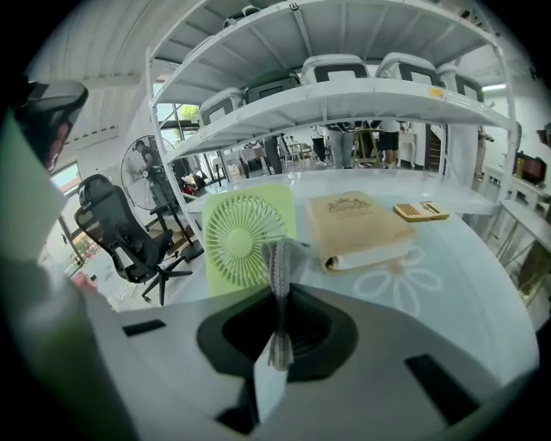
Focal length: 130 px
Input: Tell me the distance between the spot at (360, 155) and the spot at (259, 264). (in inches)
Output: Just about 99.5 inches.
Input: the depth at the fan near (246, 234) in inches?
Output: Roughly 5.8 inches from the viewpoint.
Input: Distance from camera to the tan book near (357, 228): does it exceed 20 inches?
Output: Nope.
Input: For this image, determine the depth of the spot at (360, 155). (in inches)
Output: The depth is 74.7 inches.
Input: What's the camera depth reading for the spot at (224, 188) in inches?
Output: About 41.8 inches.
